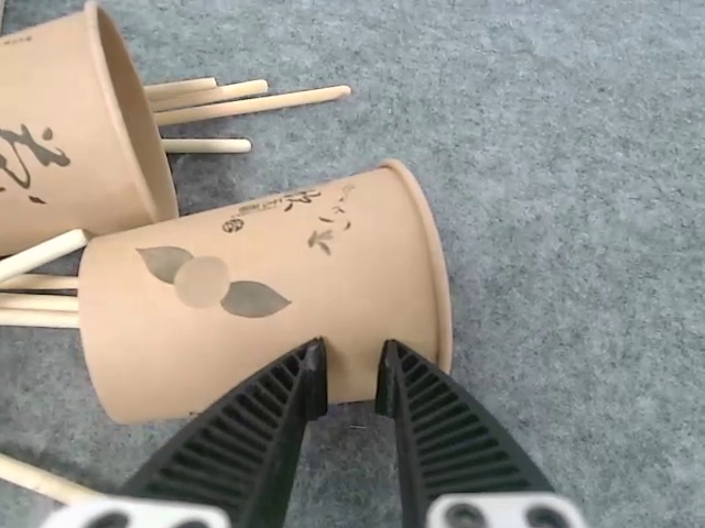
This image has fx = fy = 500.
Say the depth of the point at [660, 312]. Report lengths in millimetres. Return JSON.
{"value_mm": 223}

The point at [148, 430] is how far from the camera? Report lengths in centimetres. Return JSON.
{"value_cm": 17.0}

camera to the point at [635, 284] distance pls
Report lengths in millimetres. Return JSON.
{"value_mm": 227}

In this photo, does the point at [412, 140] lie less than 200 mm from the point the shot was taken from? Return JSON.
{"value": false}

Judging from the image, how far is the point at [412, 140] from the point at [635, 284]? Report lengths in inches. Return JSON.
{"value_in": 4.8}

